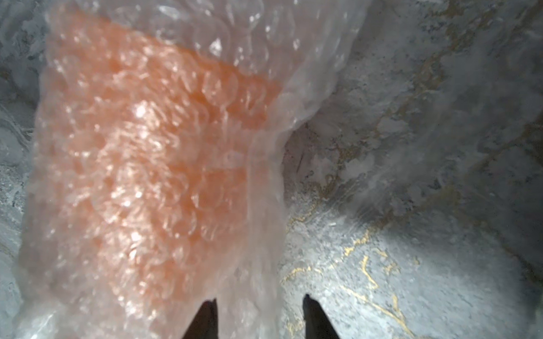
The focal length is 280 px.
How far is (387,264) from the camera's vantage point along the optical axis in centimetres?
13.7

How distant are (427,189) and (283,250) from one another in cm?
7.4

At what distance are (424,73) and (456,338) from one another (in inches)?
4.37

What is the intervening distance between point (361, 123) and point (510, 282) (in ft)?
0.284

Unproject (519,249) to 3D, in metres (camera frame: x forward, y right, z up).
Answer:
(0.120, 0.101, -0.030)

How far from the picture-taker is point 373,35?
0.411 feet

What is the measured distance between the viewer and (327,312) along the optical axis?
0.149 metres

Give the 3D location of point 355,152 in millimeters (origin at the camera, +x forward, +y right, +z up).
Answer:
(134, 39, 8)

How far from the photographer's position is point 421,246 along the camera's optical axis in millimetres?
131

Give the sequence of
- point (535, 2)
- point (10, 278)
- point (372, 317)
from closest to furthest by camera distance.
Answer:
point (535, 2) → point (372, 317) → point (10, 278)

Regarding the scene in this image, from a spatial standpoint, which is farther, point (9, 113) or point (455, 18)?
point (9, 113)

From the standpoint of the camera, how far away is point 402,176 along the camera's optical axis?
130mm

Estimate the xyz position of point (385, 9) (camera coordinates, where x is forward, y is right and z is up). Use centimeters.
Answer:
(12.2, 4.9, 6.5)

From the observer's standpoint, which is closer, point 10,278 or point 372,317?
point 372,317

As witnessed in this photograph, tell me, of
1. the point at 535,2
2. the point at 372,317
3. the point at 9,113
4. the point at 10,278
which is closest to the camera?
the point at 535,2

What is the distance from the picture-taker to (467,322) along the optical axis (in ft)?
0.425

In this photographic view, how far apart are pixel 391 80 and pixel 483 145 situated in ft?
0.145

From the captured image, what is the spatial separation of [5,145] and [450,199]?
0.297 metres

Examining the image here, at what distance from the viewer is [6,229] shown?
8.87 inches

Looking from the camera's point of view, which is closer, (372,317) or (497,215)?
(497,215)

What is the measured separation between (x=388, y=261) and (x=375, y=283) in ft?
0.040

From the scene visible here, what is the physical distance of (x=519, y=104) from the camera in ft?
0.371

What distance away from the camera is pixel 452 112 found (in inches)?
4.74
